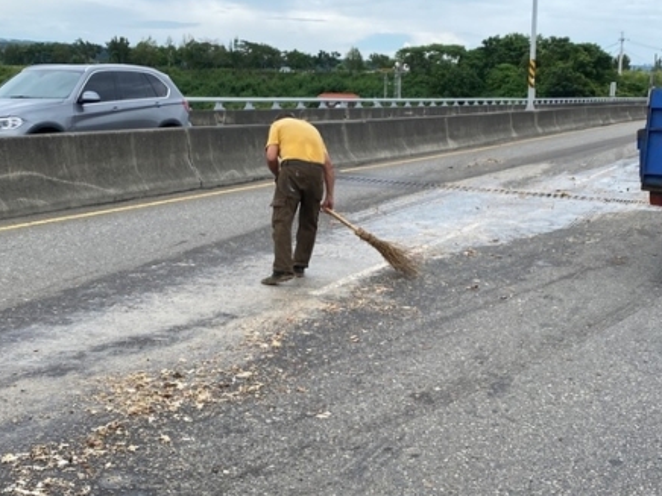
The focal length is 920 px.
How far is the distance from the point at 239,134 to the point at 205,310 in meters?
9.51

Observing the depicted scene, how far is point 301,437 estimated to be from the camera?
15.1ft

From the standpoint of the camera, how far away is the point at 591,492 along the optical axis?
4083 mm

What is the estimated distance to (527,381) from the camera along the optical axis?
18.1 ft

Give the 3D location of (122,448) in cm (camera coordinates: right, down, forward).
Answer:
(-99, 95, 439)

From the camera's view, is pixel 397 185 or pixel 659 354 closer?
pixel 659 354

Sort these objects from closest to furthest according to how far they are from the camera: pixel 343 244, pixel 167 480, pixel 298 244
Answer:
pixel 167 480
pixel 298 244
pixel 343 244

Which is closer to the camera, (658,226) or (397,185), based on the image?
(658,226)

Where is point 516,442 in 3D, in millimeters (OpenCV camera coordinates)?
(926, 967, 4609)

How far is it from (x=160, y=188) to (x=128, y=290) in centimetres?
644

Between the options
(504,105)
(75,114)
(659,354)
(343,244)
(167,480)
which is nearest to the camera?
(167,480)

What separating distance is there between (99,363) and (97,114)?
9.31 m

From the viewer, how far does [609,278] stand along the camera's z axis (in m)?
8.51

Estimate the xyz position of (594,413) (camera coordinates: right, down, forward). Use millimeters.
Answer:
(1431, 899, 5027)

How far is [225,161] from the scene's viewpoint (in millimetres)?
15640

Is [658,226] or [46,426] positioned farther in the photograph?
[658,226]

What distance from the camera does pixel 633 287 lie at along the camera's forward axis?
818cm

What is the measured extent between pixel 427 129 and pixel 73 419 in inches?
773

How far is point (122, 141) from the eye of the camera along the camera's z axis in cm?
1329

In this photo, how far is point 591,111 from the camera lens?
1591 inches

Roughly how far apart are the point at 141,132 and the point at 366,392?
9398 millimetres

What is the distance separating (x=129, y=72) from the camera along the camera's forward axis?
15240mm

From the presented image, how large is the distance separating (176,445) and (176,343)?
1.71 meters
